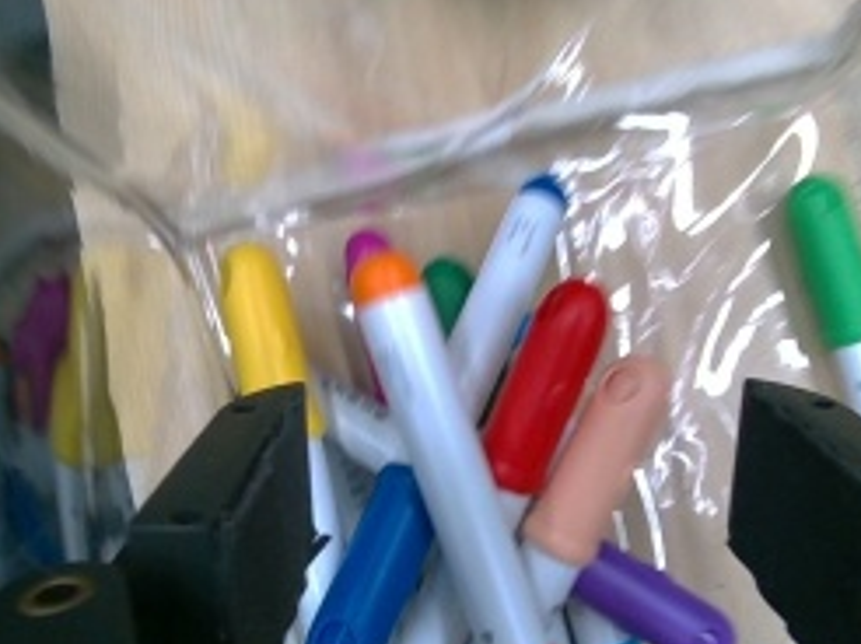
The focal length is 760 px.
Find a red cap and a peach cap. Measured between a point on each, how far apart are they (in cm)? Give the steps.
Red cap: pixel (547, 383), depth ~ 16.0 cm
Peach cap: pixel (593, 449), depth ~ 16.4 cm
Difference in the image plane ~ 1.8 cm
Depth difference = 16.4 - 16.0 = 0.4 cm
Straight-line distance = sqrt(difference in the image plane**2 + depth difference**2) = sqrt(1.8**2 + 0.4**2) = 1.8 cm
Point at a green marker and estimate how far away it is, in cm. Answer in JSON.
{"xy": [834, 278], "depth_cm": 20.1}
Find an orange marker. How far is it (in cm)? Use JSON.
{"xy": [453, 470], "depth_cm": 15.8}
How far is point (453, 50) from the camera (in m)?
0.22
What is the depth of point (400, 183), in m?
0.21
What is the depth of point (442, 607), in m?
0.17
